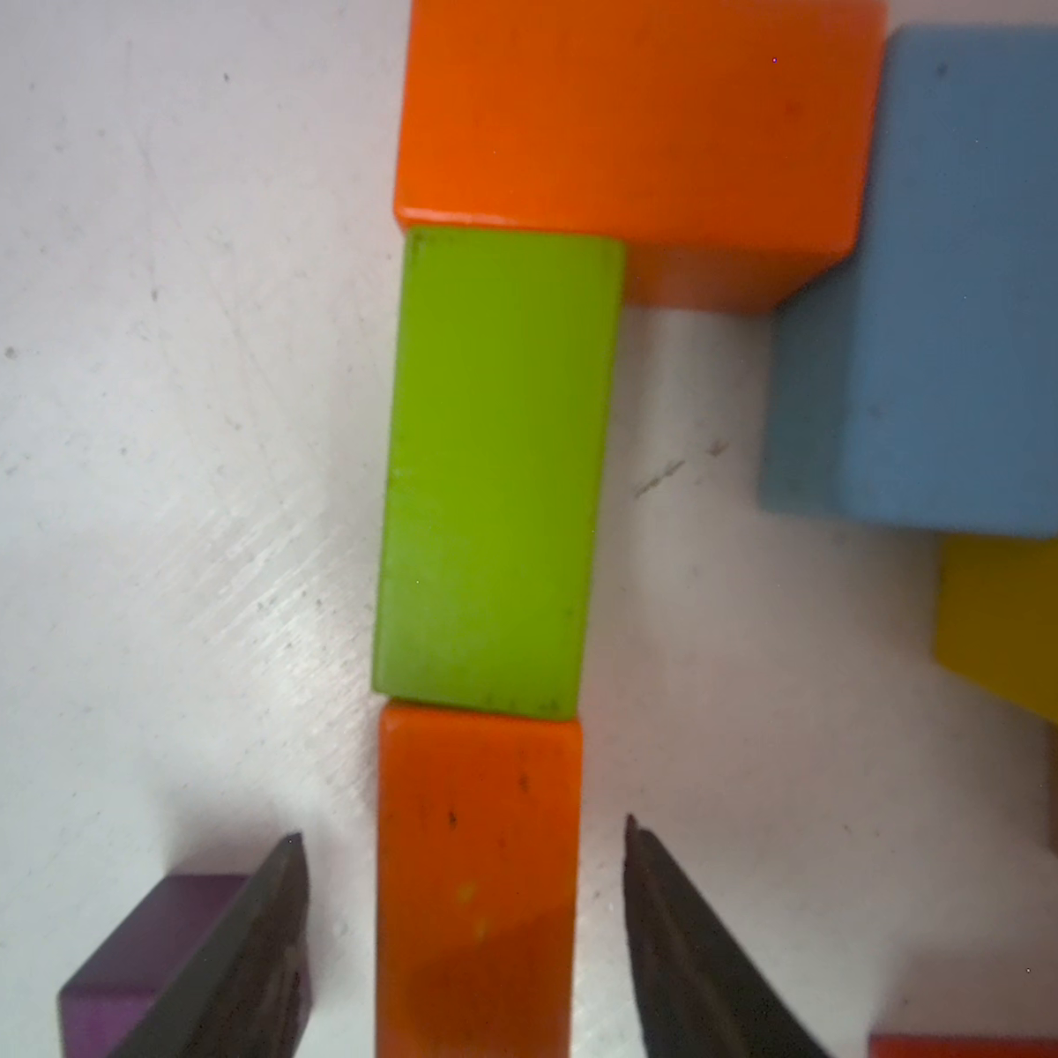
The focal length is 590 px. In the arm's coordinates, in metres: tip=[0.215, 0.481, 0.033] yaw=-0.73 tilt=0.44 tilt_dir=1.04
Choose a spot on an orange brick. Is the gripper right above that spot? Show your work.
Orange brick: pixel (480, 869)
Spot straight below the gripper: (476, 866)
Offset right in the picture ≈ 0.001 m
Offset up in the picture ≈ 0.005 m
Picture right, in the arm's axes = (cos(yaw), sin(yaw)) = (cos(-0.73), sin(-0.73)) = (0.745, -0.667)
Picture up, in the arm's axes = (-sin(yaw), cos(yaw)) = (0.667, 0.745)
Move = offset right × picture right + offset up × picture up = 0.001 × (0.745, -0.667) + 0.005 × (0.667, 0.745) = (0.004, 0.003) m
Goal = tip + move = (0.215, 0.481) + (0.004, 0.003) = (0.219, 0.484) m
Distance to move = √(0.004² + 0.003²) = 0.005 m
Lined up (within 0.02 m)? 0.005 < 0.02, so yes
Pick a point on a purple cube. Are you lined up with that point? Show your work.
Purple cube: pixel (146, 952)
Spot straight below the gripper: (476, 866)
Offset right in the picture ≈ -0.057 m
Offset up in the picture ≈ -0.019 m
Picture right, in the arm's axes = (cos(yaw), sin(yaw)) = (cos(-0.73), sin(-0.73)) = (0.745, -0.667)
Picture up, in the arm's axes = (-sin(yaw), cos(yaw)) = (0.667, 0.745)
Move = offset right × picture right + offset up × picture up = -0.057 × (0.745, -0.667) + (-0.019) × (0.667, 0.745) = (-0.055, 0.024) m
Goal = tip + move = (0.215, 0.481) + (-0.055, 0.024) = (0.160, 0.505) m
Distance to move = √((-0.055)² + 0.024²) = 0.060 m
Lined up (within 0.02 m)? 0.060 ≥ 0.02, so no
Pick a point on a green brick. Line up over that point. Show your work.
Green brick: pixel (495, 469)
Spot straight below the gripper: (476, 866)
Offset right in the picture ≈ 0.004 m
Offset up in the picture ≈ 0.059 m
Picture right, in the arm's axes = (cos(yaw), sin(yaw)) = (cos(-0.73), sin(-0.73)) = (0.745, -0.667)
Picture up, in the arm's axes = (-sin(yaw), cos(yaw)) = (0.667, 0.745)
Move = offset right × picture right + offset up × picture up = 0.004 × (0.745, -0.667) + 0.059 × (0.667, 0.745) = (0.042, 0.041) m
Goal = tip + move = (0.215, 0.481) + (0.042, 0.041) = (0.257, 0.522) m
Distance to move = √(0.042² + 0.041²) = 0.059 m
Lined up before the move (within 0.02 m)? 0.059 ≥ 0.02, so no
